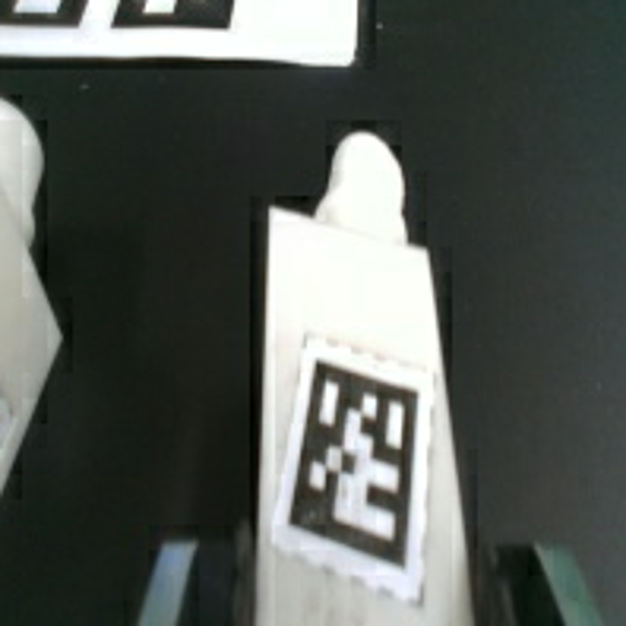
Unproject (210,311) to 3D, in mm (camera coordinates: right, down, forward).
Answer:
(-29, 0, 143)

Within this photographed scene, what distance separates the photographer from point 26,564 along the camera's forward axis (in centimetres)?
11.7

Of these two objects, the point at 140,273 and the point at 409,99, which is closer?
the point at 140,273

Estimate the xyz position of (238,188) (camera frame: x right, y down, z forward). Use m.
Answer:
(-0.024, -0.023, 0.161)

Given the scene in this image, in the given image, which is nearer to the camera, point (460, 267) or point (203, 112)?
point (460, 267)

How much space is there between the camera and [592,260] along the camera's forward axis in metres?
0.14

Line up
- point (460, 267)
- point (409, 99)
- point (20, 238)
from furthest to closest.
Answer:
point (409, 99), point (460, 267), point (20, 238)

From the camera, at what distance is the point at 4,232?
115mm

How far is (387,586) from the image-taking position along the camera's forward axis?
0.228 feet

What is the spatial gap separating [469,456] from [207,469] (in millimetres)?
65

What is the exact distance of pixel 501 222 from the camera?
0.15m

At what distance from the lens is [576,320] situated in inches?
5.36

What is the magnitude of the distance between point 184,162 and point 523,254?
108mm

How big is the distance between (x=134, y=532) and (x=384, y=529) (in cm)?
7.1

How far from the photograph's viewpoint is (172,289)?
0.15 meters

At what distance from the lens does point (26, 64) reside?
0.19m

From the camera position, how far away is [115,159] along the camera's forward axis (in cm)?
16.9

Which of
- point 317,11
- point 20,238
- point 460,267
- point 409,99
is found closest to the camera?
point 20,238

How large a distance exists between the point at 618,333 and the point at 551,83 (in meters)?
0.06

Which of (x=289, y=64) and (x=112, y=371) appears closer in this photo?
(x=112, y=371)

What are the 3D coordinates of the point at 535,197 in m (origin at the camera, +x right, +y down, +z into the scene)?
(0.070, -0.020, 0.155)

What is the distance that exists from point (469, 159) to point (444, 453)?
0.10 m

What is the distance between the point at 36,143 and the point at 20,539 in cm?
6.3
